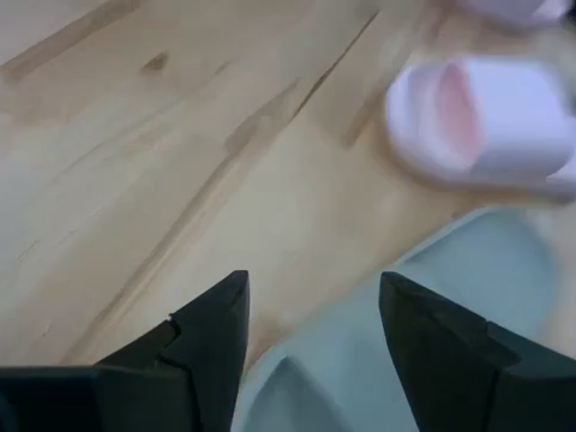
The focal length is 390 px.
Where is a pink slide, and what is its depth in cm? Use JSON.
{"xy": [486, 126], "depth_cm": 25.7}
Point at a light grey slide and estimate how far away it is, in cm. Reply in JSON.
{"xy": [321, 384], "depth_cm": 16.0}
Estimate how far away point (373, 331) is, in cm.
17.5
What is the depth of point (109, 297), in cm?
17.7
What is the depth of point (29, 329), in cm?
16.1
